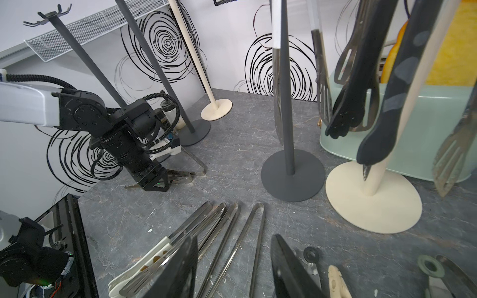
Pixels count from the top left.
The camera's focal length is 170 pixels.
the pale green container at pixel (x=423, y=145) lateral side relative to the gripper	Right.
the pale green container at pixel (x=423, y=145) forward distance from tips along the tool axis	0.17 meters.
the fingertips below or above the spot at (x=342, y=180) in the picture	Below.
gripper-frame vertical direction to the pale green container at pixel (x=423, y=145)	Down.
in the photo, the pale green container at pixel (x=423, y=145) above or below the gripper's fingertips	Above.
